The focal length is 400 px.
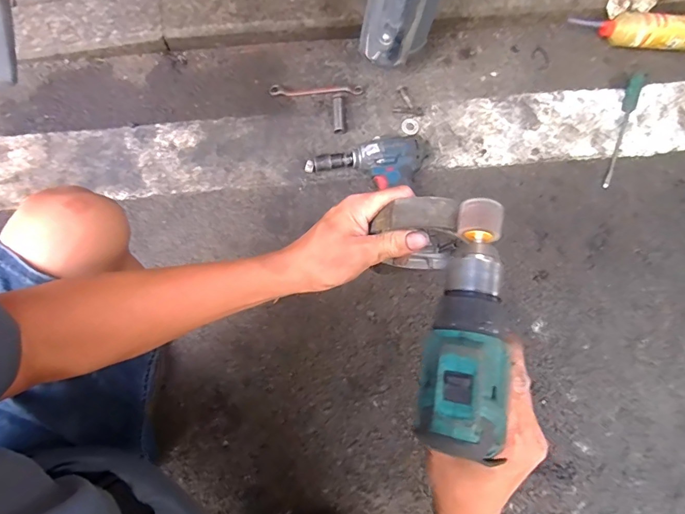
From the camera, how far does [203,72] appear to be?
0.81 meters

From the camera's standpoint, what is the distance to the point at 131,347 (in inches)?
12.97

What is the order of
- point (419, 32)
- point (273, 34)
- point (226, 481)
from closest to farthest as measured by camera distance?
1. point (226, 481)
2. point (419, 32)
3. point (273, 34)

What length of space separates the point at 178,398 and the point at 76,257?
1.334 feet

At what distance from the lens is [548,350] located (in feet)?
2.49

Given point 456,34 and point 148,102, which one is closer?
point 148,102

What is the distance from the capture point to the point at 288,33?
81.3cm

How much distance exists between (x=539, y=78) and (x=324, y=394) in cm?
77.6

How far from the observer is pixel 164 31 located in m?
0.78

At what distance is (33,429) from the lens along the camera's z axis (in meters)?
0.36

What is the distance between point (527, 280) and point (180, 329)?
660mm

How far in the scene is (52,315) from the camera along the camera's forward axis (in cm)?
29.3

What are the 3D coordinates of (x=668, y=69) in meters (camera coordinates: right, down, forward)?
(0.682, -0.394, 0.892)

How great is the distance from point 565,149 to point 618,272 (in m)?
0.26

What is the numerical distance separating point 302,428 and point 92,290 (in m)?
0.48

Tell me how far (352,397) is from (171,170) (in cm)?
54.3

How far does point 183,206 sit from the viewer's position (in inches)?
29.51

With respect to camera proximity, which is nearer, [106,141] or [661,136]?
[106,141]

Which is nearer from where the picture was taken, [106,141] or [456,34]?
[106,141]

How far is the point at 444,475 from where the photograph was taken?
0.988 feet

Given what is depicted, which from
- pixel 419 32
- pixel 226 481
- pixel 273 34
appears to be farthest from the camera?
pixel 273 34

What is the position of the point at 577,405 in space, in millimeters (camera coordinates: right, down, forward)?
(415, 264, 743)

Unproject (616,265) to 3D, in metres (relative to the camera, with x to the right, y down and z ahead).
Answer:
(0.517, 0.016, 0.798)
